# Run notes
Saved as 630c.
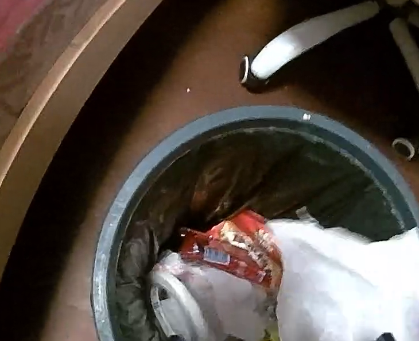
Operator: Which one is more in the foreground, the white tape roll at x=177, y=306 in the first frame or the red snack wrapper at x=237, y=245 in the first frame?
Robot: white tape roll
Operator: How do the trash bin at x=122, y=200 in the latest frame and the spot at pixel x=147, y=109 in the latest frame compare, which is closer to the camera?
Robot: trash bin at x=122, y=200 in the latest frame
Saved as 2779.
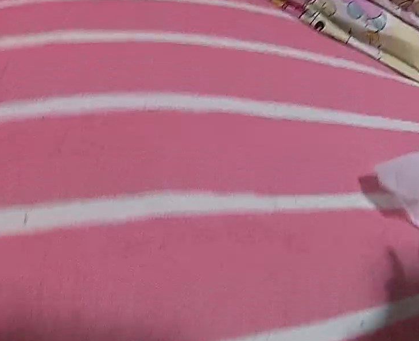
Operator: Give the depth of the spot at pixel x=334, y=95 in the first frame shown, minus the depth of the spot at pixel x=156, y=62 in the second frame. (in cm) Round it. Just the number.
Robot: 43
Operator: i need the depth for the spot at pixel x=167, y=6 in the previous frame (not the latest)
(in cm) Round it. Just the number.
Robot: 64
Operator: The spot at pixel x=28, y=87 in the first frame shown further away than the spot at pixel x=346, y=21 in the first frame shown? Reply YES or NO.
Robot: NO
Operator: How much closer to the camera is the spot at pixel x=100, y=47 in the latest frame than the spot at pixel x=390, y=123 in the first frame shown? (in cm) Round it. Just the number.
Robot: 44
